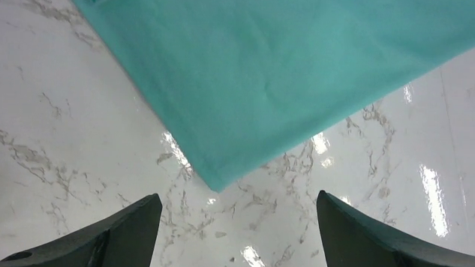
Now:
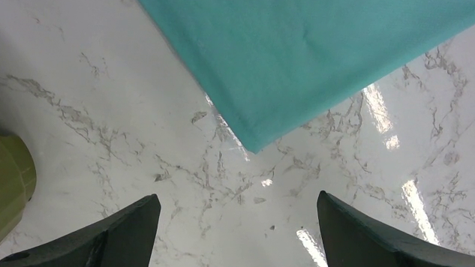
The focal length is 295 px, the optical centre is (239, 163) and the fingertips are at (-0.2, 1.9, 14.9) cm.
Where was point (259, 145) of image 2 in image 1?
[222, 184]
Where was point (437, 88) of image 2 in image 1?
[372, 135]
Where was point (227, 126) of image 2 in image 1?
[192, 167]
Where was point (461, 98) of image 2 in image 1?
[390, 144]
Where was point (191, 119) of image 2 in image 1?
[157, 160]
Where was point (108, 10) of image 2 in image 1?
[75, 54]
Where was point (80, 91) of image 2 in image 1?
[38, 130]
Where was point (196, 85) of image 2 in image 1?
[163, 129]
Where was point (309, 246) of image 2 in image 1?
out of view
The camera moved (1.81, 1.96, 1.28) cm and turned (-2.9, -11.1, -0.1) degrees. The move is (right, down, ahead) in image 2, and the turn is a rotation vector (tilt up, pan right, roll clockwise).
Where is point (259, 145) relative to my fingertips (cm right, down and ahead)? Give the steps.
In image 1: (222, 184)
Lens distortion: small
With the camera's turn undone = (222, 184) rotated by (2.9, 11.1, 0.1) degrees = (279, 169)
Disparity in y = 169 - 145 = 24 px
Pixels from centre = 169 - 163 = 6 px
Depth = (focal length * move down - pixels from centre * move ahead) / disparity = (295 * 1.96 - 6 * 1.28) / 24 = (578.2 - 7.68) / 24 = 570.52 / 24 = 23.8 cm
Right of the camera = (x - centre x) * depth / focal length = (259 - 239) * 23.8 / 295 = 1.6 cm
Down from the camera = (y - centre y) * depth / focal length = (145 - 163) * 23.8 / 295 = -1.5 cm
Offset = (right, down, depth) - fingertips = (1.6, -1.5, 23.8) - (-0.2, 1.9, 14.9) = (1.8, -3.4, 8.9) cm
Between the fingers? no
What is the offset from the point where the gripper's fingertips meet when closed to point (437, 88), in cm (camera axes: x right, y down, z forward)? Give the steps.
In image 1: (372, 135)
Lens distortion: small
With the camera's turn undone = (372, 135) rotated by (2.9, 11.1, 0.1) degrees = (450, 116)
Disparity in y = 116 - 88 = 28 px
Pixels from centre = 116 - 163 = -47 px
Depth = (focal length * move down - pixels from centre * move ahead) / disparity = (295 * 1.96 - (-47) * 1.28) / 28 = (578.2 - (-60.16)) / 28 = 638.36 / 28 = 22.8 cm
Right of the camera ~ 15.5 cm
Down from the camera ~ -5.9 cm
Offset = (right, down, depth) - fingertips = (15.5, -5.9, 22.8) - (-0.2, 1.9, 14.9) = (15.7, -7.8, 7.9) cm
Between the fingers? no
